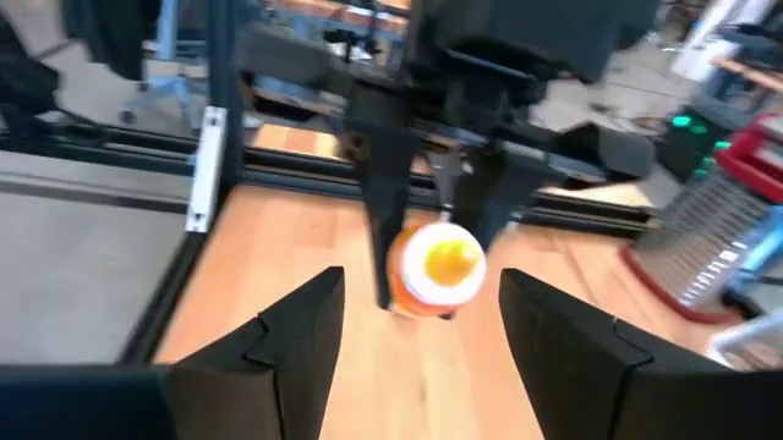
[request] how far left-right is the bottle @ 434,264 relative to the hand
[reply] 0.4 centimeters right
[request] Looking down the gripper's axis, how far ahead of the tips is the bottle @ 434,264?
[reply] 2.1 centimeters
